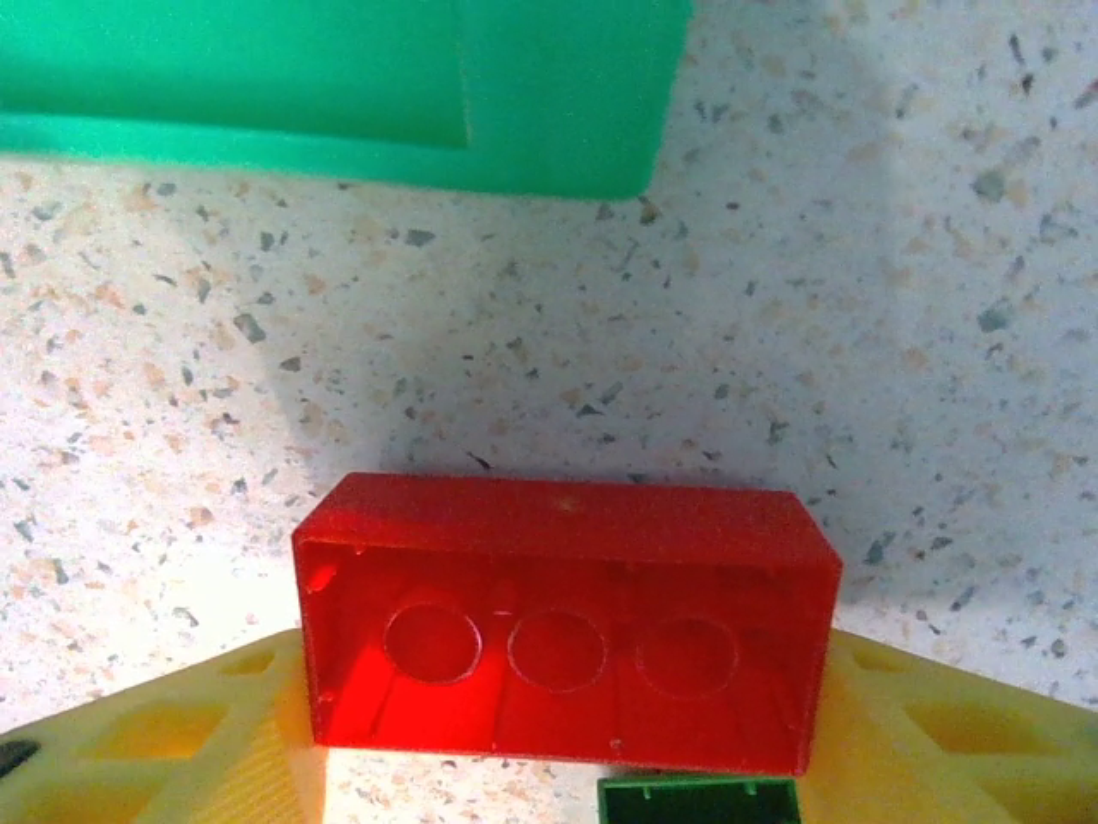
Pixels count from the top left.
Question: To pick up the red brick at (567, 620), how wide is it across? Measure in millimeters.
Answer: I'd estimate 36 millimeters.

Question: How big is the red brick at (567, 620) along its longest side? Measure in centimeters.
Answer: Somewhere around 6 centimeters.

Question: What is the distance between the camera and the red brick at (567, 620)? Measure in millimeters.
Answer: About 81 millimeters from the camera.

